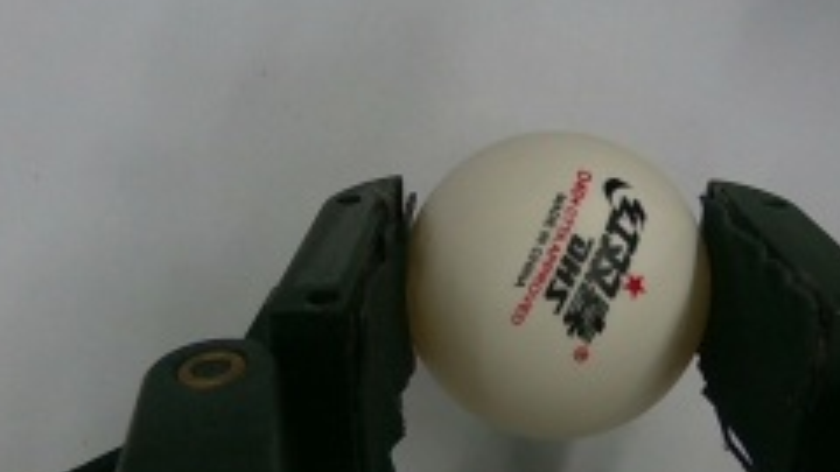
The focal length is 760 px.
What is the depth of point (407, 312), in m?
0.090
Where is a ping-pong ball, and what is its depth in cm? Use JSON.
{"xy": [558, 277], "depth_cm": 7.6}
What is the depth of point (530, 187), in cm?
8.1
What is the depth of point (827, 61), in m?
0.167
